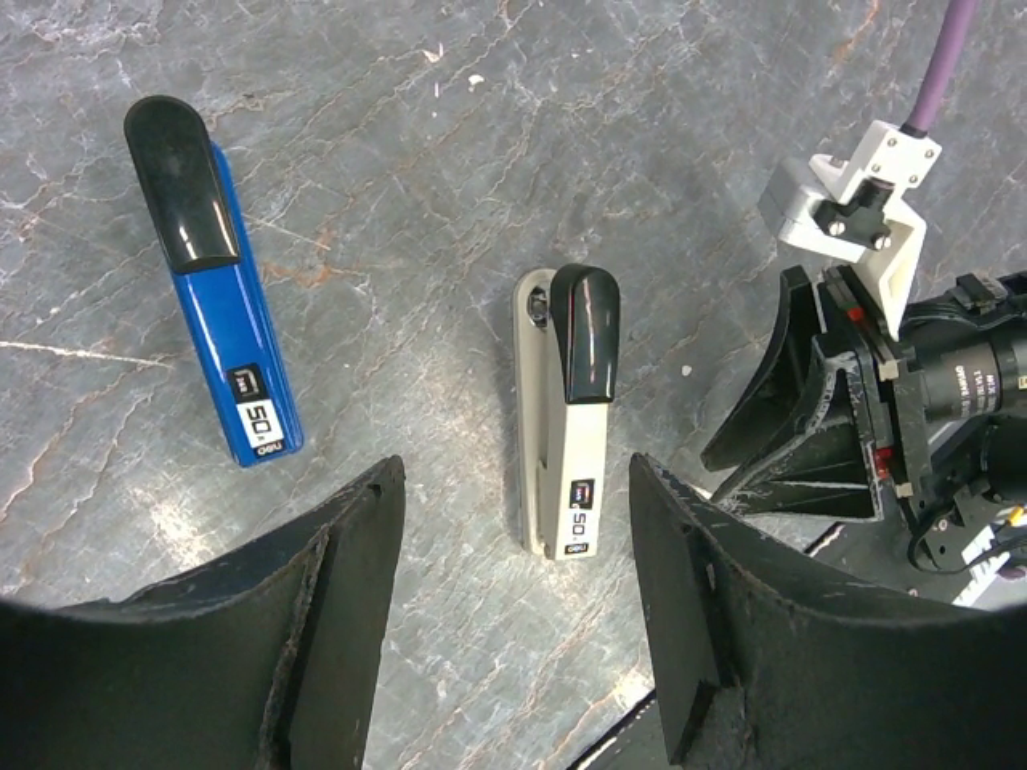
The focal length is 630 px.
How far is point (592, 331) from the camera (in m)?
0.289
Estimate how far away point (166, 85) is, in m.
0.280
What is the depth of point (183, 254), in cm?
23.3
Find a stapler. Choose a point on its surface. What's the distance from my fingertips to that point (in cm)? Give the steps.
Where the fingertips would meet: pixel (514, 469), depth: about 14.9 cm
Stapler: pixel (568, 305), depth: about 28.7 cm
Forward = object depth - fingertip depth = 28.7 - 14.9 = 13.8 cm
Right of the fingertips: about 2.3 cm
Down from the fingertips: about -5.7 cm
Distance = sqrt(forward^2 + right^2 + down^2) = sqrt(13.8^2 + 2.3^2 + (-5.7)^2) = 15.1 cm
